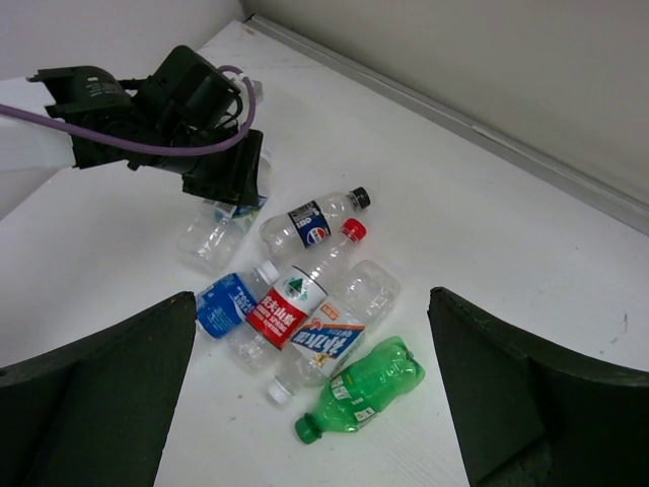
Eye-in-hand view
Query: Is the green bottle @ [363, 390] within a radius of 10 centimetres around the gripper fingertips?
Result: No
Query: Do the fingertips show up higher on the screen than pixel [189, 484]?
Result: Yes
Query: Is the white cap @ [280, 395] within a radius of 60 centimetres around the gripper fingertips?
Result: Yes
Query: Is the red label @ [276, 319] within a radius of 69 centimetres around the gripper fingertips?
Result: Yes
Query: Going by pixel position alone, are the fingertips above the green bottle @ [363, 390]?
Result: Yes
